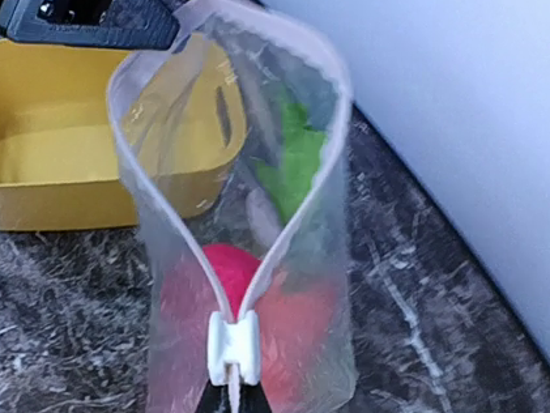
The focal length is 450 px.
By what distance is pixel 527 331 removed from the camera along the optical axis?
0.527 metres

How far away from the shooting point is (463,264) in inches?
21.90

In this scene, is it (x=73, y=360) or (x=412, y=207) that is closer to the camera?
(x=73, y=360)

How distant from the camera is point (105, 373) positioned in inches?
15.26

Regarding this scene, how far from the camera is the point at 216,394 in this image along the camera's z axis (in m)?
0.084

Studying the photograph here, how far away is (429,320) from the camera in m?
0.502

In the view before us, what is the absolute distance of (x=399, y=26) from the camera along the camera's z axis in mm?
561

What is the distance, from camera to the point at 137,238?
0.468 metres

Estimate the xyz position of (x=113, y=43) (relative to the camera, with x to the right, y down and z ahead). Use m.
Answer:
(-0.075, -0.075, 0.189)

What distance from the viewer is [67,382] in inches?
14.62

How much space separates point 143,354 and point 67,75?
1.109ft

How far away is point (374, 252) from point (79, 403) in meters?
0.367

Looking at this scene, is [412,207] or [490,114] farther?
[412,207]

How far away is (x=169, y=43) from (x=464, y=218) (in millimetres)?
510

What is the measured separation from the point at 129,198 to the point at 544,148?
1.488 ft

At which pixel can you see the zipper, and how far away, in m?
(235,345), 0.091 m

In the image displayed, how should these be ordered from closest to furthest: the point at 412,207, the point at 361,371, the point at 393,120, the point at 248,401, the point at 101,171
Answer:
the point at 248,401, the point at 361,371, the point at 101,171, the point at 412,207, the point at 393,120

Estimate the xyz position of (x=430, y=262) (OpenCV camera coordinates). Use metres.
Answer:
(0.198, 0.072, 0.546)
